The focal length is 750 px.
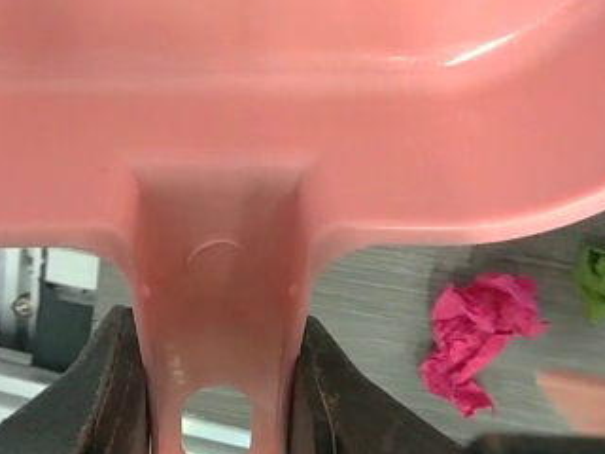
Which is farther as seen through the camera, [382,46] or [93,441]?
[382,46]

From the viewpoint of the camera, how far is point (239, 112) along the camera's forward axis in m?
0.113

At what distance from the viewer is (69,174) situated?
103 mm

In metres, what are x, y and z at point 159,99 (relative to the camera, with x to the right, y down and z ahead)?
(-0.022, -0.020, 0.114)

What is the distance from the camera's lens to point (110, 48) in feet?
0.369

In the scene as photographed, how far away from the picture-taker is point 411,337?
0.365m

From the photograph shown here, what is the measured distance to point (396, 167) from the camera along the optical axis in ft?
0.349

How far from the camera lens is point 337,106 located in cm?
11.4

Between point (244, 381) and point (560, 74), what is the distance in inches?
2.60

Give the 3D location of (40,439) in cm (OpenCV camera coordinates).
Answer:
(-2.9, 2.3, 7.9)

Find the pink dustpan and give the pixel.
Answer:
(235,0)

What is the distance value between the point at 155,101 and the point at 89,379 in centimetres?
4.3

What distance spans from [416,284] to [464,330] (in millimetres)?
30

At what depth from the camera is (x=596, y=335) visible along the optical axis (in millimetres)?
356

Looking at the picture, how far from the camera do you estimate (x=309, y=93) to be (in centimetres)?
11.6

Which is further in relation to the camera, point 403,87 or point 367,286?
point 367,286

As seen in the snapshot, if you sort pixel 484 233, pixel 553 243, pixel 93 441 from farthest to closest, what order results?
pixel 553 243 > pixel 484 233 > pixel 93 441

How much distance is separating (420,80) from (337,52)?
1.4 cm
